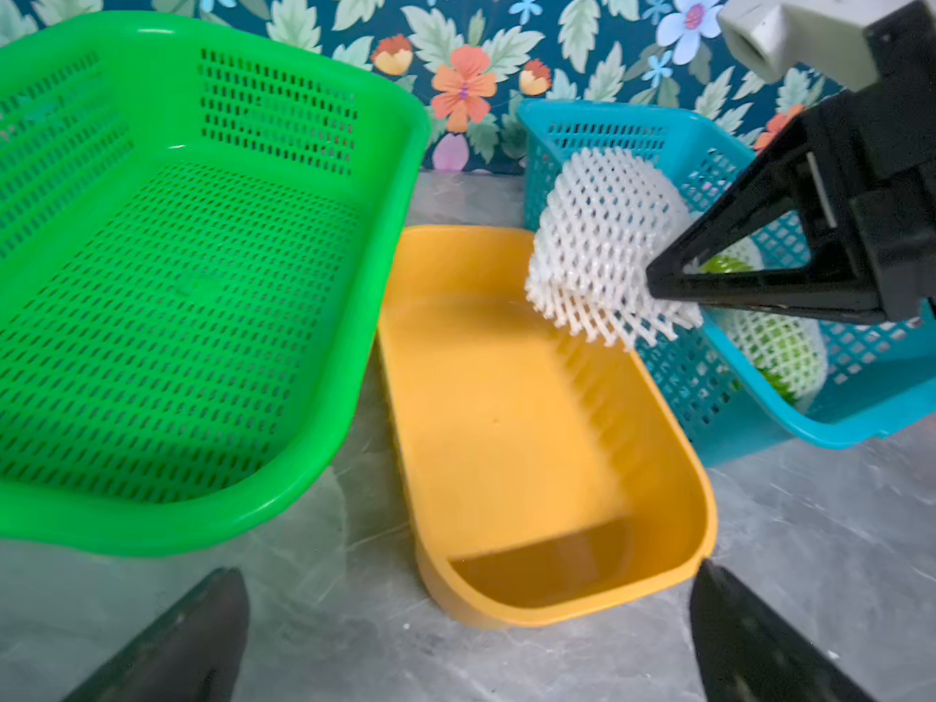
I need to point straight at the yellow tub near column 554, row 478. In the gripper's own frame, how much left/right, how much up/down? Right: 1.9 in; down: 5.3 in
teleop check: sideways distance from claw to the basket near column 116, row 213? Left: 10.9 in
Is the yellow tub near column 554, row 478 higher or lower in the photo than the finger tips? Higher
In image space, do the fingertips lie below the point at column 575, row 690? No
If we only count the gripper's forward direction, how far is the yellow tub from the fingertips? 6.7 in
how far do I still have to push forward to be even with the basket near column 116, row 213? 11.6 in
